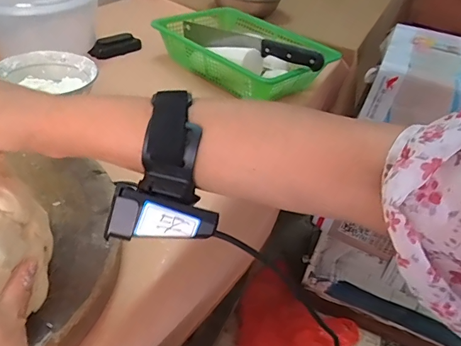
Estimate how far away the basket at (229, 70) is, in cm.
78.3
